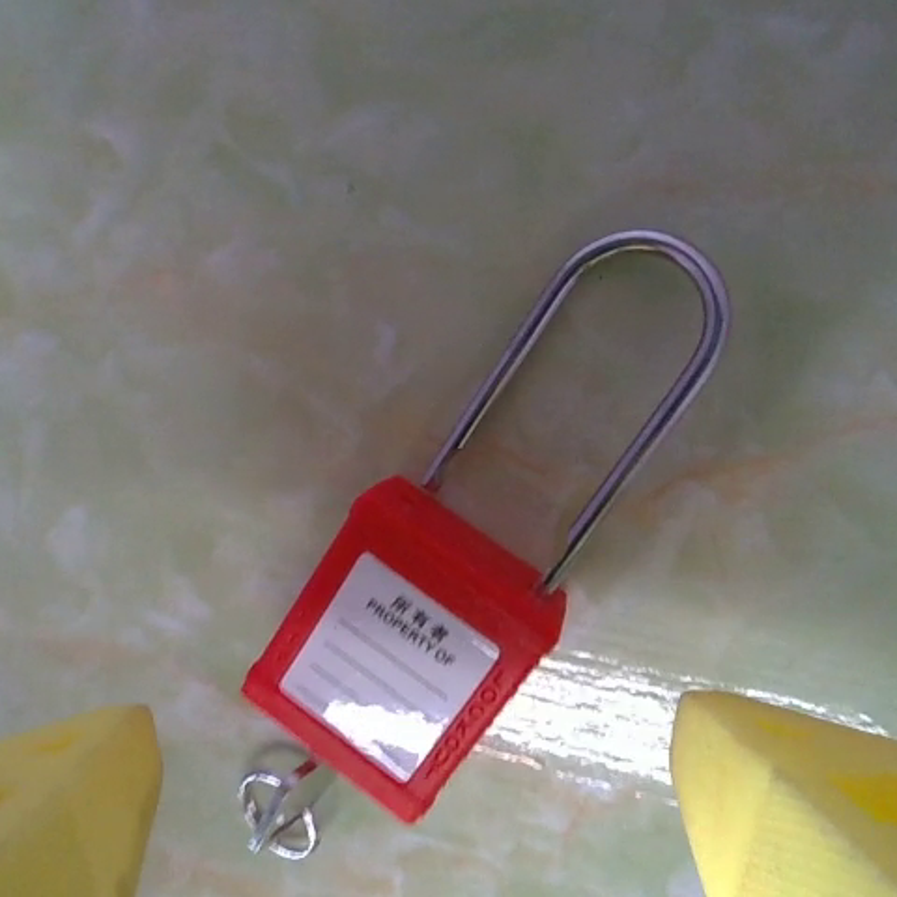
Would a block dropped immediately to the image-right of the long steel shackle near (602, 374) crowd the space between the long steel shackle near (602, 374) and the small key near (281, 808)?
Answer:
no
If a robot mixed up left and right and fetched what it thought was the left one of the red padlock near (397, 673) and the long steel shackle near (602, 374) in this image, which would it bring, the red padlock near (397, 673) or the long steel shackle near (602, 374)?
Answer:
the long steel shackle
